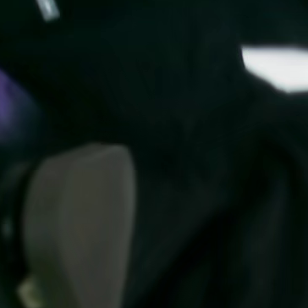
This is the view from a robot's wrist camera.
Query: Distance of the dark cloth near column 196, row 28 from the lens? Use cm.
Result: 23.0 centimetres
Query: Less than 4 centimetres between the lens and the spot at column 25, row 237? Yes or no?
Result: no
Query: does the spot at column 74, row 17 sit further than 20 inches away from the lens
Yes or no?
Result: no
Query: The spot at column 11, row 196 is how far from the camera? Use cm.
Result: 8.2 centimetres
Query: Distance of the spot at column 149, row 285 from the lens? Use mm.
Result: 198 millimetres
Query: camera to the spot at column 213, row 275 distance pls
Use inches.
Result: 7.7 inches
